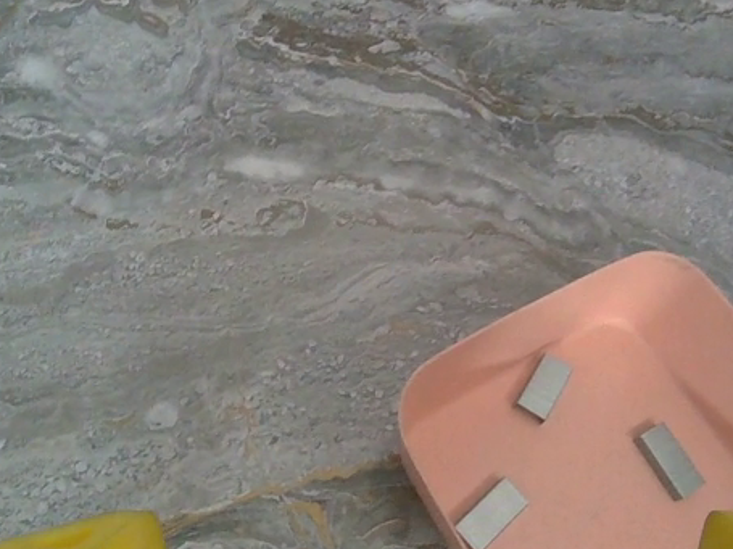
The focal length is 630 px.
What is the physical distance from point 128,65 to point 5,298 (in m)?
0.124

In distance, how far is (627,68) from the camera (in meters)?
0.339

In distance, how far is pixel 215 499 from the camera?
0.697ft

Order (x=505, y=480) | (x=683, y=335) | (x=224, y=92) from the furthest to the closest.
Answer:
1. (x=224, y=92)
2. (x=683, y=335)
3. (x=505, y=480)

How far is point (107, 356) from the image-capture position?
0.234 meters

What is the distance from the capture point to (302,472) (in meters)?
0.219

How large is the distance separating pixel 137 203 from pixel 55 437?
97mm

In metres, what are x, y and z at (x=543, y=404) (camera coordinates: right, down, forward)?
(0.067, 0.049, 0.233)

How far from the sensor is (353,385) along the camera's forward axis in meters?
0.236

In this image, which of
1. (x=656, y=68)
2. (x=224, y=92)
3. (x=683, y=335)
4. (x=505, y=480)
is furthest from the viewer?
(x=656, y=68)

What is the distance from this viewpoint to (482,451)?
0.744 feet

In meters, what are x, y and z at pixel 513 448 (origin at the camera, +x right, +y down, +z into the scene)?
(0.054, 0.065, 0.228)

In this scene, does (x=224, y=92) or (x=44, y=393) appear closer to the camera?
(x=44, y=393)

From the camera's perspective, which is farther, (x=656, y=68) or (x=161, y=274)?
(x=656, y=68)

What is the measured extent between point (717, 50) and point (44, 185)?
0.356 m

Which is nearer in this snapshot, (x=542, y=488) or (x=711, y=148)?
(x=542, y=488)

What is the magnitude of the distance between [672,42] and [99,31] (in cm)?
30.3

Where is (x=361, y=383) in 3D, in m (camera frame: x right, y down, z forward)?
(-0.002, 0.041, 0.237)

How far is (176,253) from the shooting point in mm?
258

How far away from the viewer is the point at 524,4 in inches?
13.98

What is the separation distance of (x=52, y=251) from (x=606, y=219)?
0.768ft

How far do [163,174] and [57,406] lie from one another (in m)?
0.104

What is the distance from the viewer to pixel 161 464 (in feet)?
0.711
